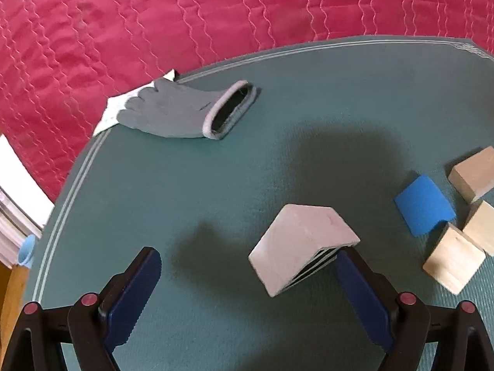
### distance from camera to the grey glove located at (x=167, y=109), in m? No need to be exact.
0.25 metres

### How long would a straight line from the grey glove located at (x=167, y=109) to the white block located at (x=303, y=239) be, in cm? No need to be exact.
22 centimetres

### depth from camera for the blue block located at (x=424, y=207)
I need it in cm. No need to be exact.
11 centimetres

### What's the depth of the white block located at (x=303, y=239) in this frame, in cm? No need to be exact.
11 centimetres

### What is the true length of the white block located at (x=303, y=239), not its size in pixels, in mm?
55 millimetres

